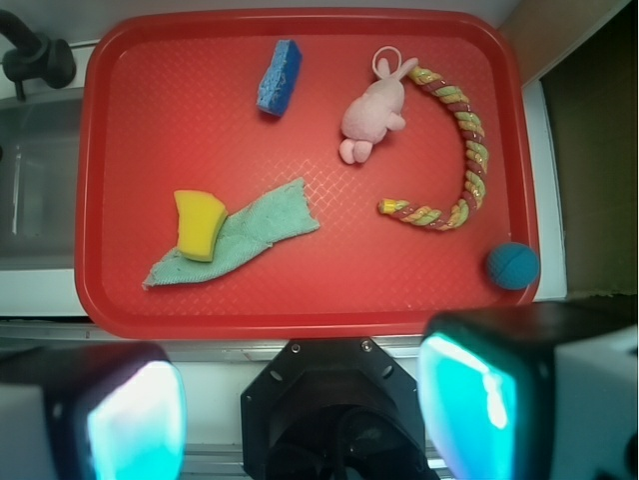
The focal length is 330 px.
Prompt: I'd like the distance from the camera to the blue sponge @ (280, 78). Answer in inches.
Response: 11.1 in, roughly.

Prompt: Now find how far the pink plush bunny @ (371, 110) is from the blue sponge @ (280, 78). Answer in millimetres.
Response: Straight line: 85 mm.

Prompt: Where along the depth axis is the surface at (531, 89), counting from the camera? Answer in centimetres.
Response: 31.1 cm or so.

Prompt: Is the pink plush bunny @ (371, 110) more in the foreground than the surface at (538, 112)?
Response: yes

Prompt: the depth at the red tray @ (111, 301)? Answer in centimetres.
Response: 28.1 cm or so.

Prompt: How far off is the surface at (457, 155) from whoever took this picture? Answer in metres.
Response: It's 0.292 m away.

